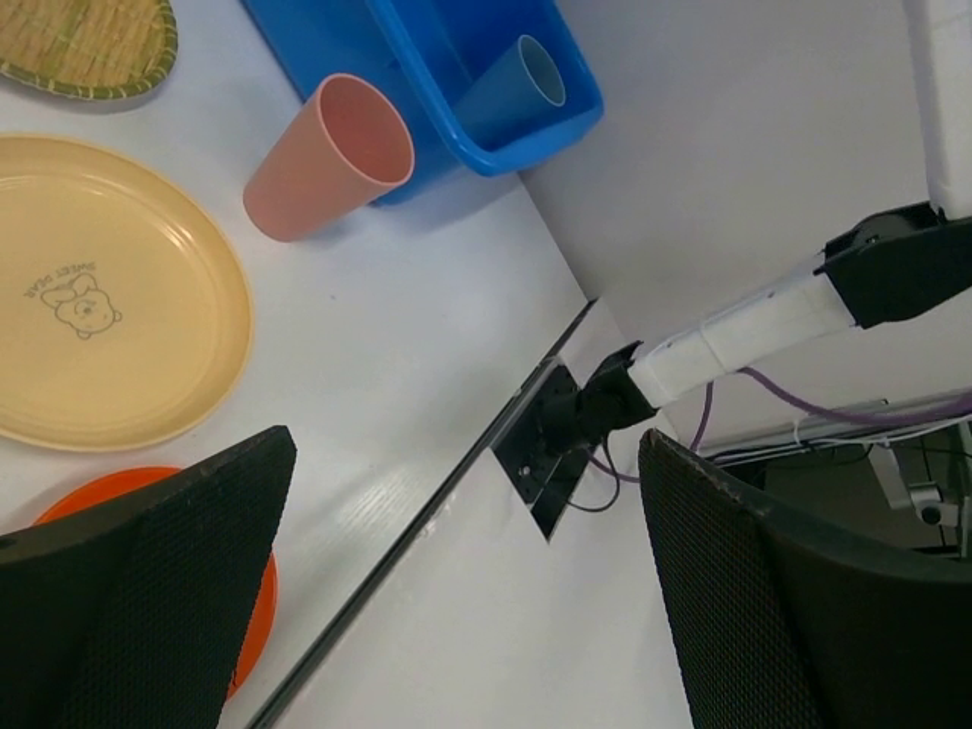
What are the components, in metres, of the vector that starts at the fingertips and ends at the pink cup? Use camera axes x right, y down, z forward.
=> (-0.107, -0.155, 0.264)
